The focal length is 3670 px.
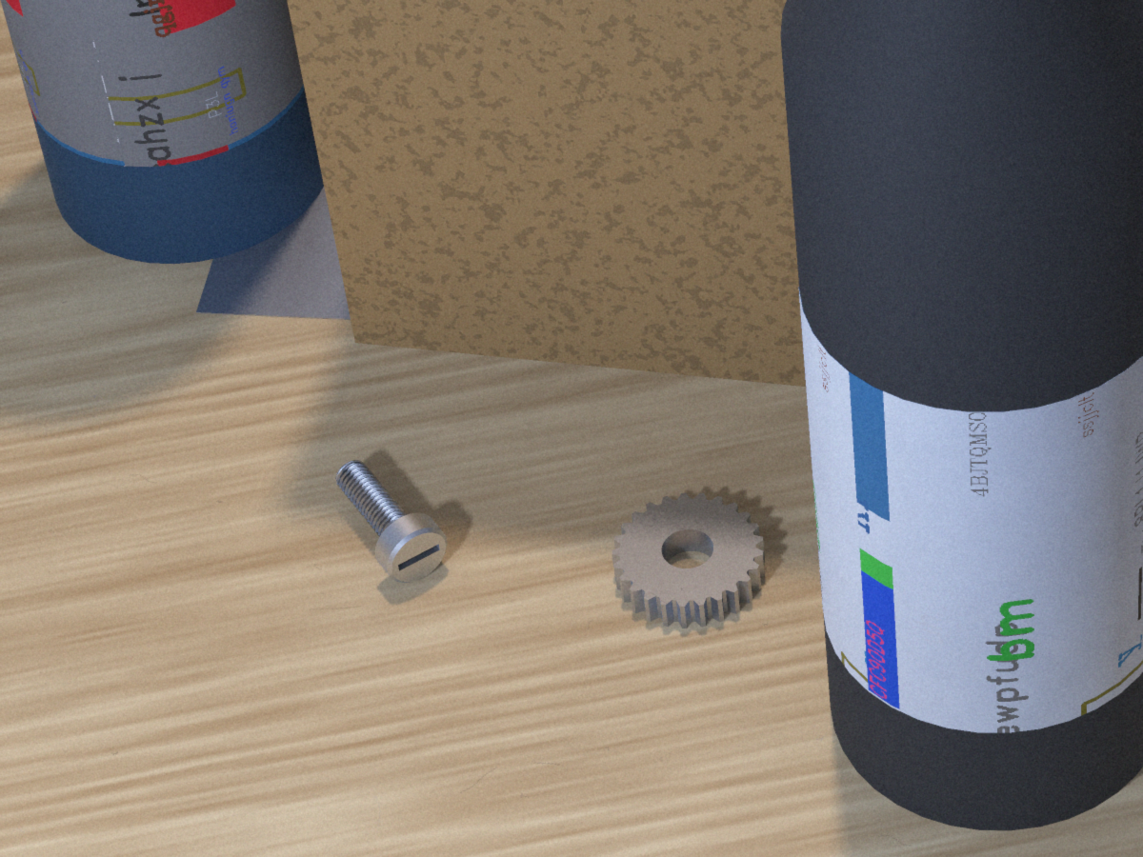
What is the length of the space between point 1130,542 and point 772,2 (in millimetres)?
176

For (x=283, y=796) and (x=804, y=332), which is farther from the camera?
(x=283, y=796)

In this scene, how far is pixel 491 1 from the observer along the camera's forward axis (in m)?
0.971

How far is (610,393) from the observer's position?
1057 millimetres

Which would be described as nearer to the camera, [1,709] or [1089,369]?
[1089,369]

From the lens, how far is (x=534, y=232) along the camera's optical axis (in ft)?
3.382

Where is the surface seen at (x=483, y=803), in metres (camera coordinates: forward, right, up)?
(0.959, -0.023, -0.098)

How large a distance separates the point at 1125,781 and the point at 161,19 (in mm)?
347

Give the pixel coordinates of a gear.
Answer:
(693,585)

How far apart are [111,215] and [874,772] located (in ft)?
1.013

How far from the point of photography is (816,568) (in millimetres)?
1004

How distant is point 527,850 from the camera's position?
0.947m

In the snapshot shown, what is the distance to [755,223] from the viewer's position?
1008mm

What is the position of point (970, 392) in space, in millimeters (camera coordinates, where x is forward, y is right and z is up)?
(821, 89, 8)

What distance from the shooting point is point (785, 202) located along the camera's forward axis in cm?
100.0

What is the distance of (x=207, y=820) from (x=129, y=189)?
0.219 m

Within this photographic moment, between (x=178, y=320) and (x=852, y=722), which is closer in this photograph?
(x=852, y=722)

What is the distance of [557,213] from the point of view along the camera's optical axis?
102.3cm
